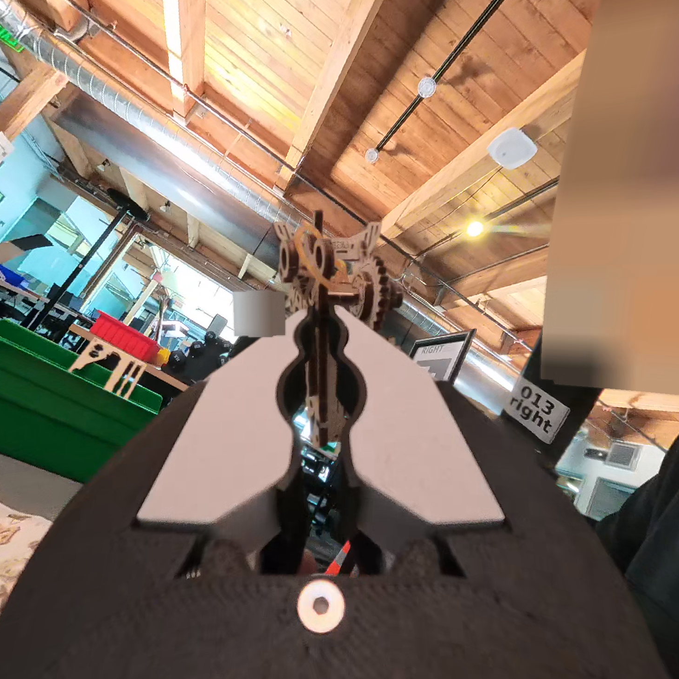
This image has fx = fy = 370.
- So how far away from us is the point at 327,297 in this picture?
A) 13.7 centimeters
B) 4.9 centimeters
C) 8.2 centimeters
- A
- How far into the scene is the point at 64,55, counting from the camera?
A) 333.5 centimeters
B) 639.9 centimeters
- A
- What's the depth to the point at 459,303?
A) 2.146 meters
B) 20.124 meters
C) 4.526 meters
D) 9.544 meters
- C
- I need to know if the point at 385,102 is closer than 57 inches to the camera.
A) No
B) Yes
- A
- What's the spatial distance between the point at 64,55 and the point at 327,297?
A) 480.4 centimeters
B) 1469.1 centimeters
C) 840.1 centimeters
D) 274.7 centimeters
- A
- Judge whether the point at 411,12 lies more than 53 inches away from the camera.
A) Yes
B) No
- A
